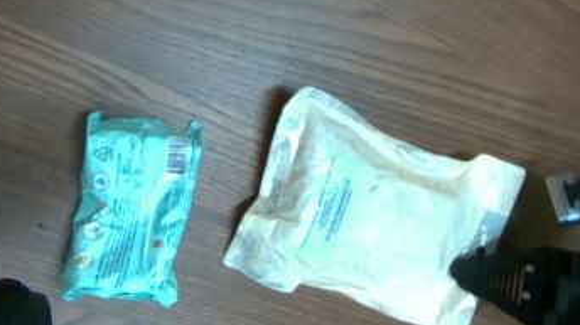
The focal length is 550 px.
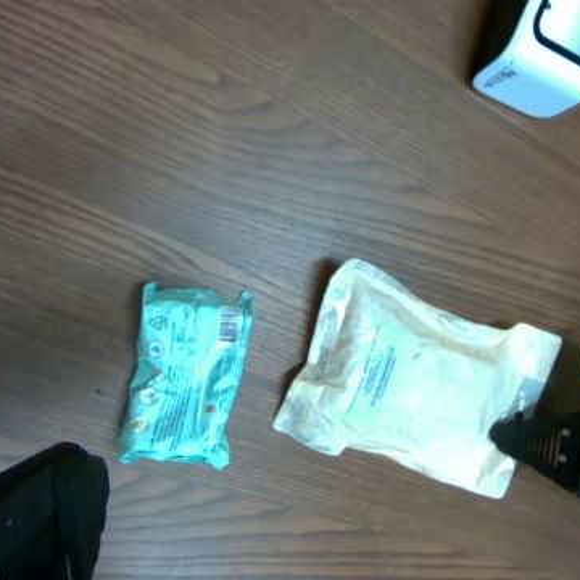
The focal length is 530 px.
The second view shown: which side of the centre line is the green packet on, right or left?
left
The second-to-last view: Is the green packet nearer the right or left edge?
left
